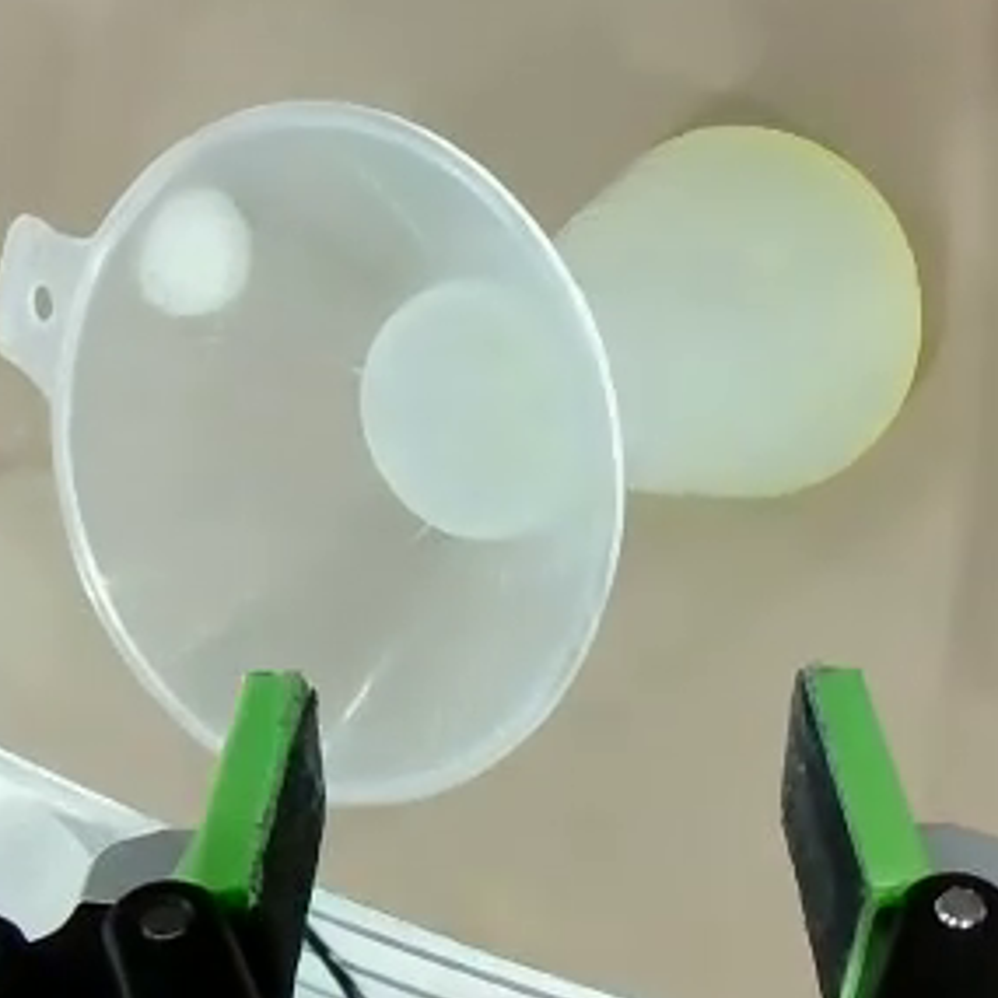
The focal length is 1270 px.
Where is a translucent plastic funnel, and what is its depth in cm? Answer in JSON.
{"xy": [316, 358], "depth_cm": 21.8}
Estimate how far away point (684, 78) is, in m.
0.36
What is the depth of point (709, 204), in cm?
28.2
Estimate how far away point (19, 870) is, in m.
0.72
